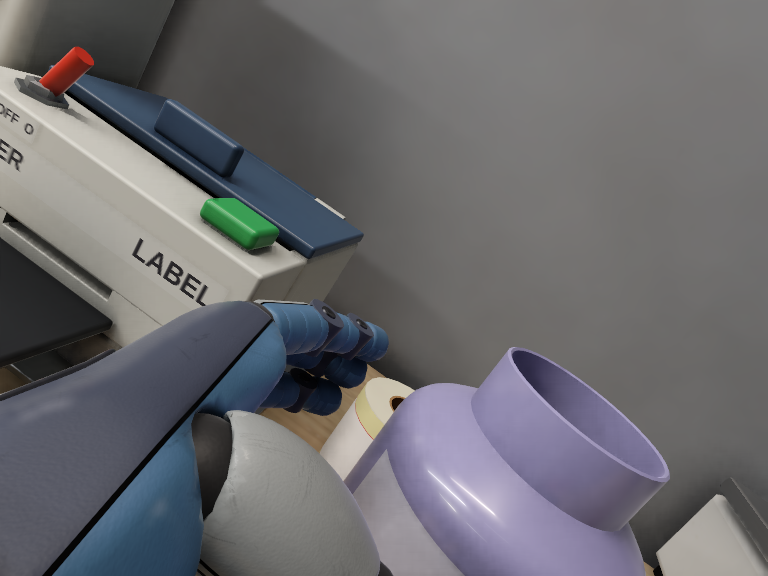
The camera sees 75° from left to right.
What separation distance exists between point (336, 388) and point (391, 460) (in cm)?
6.0

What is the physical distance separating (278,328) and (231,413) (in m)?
0.04

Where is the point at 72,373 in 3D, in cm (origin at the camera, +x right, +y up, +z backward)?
(-5.0, -1.4, -8.1)

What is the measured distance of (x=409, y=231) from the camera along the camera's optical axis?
1.436 feet

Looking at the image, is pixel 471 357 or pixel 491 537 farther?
pixel 471 357

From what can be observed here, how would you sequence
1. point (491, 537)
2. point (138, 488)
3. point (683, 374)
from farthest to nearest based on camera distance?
1. point (683, 374)
2. point (491, 537)
3. point (138, 488)

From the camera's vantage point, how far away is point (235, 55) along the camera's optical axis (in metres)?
0.44

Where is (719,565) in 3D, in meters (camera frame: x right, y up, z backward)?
(0.225, -0.186, -0.338)

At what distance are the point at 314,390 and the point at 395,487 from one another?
63 mm

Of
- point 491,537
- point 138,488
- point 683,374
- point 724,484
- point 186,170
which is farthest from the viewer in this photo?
point 683,374

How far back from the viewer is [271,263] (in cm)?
23.1

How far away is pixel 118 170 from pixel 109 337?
0.252 feet

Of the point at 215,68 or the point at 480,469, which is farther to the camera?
the point at 215,68

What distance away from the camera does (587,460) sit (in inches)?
4.65

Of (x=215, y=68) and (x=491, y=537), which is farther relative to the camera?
(x=215, y=68)

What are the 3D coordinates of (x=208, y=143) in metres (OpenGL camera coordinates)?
(-0.094, 0.077, -0.269)

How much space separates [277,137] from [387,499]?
15.04 inches

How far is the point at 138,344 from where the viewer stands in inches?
3.55

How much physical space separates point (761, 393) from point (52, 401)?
48.3 centimetres

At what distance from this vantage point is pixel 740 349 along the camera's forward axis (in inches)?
15.62

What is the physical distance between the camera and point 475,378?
448 millimetres

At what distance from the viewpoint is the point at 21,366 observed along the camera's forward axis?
0.746 feet

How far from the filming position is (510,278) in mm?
426
